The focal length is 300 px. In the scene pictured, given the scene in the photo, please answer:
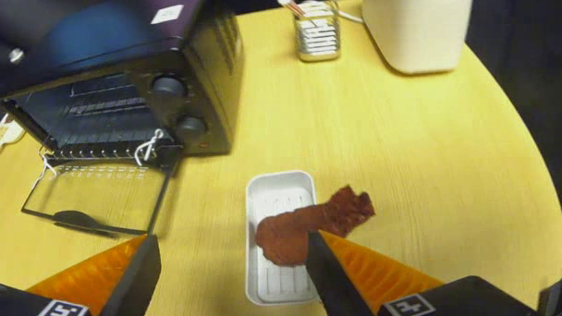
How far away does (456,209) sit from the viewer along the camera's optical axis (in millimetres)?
288

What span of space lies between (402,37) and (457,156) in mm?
194

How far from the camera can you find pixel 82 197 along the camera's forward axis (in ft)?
1.283

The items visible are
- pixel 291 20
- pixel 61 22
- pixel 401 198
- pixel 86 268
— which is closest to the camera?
pixel 86 268

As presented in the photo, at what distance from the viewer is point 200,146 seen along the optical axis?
0.382 m

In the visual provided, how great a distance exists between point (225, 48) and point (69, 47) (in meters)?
0.216

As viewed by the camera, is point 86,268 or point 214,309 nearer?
point 86,268

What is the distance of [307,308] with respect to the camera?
26.1cm

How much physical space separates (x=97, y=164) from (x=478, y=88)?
2.016 feet

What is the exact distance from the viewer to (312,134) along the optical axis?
39.3 centimetres

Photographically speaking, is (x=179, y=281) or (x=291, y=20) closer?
(x=179, y=281)

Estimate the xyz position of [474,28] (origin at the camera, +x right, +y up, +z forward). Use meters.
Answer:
(0.566, 0.376, 0.643)

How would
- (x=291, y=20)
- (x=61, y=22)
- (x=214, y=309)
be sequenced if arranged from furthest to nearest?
(x=291, y=20) → (x=61, y=22) → (x=214, y=309)

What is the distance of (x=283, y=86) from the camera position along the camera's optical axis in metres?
0.465

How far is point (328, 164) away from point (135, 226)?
0.258m

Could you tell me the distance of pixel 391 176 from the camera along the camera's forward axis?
1.095 ft

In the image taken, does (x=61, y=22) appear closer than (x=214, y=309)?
No

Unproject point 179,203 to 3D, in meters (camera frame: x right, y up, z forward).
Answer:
(-0.125, -0.069, 0.365)

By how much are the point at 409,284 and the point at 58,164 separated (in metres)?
0.513

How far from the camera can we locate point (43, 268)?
1.056 ft

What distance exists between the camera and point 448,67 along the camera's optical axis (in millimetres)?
395

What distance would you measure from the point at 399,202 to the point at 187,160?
0.282 metres

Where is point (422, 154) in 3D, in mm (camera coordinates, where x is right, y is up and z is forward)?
(173, -1, 340)
